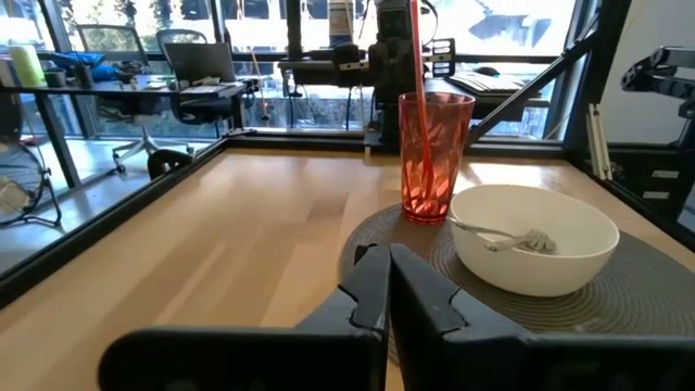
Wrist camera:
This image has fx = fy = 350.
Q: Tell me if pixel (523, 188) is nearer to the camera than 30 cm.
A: No.
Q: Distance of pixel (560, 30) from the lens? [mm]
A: 2997 mm.
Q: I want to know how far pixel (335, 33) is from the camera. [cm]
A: 141.2 cm.
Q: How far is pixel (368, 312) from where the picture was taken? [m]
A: 0.064 m.
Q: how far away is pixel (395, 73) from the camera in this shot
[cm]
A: 54.1 cm.
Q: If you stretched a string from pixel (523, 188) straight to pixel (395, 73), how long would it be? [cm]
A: 25.6 cm.
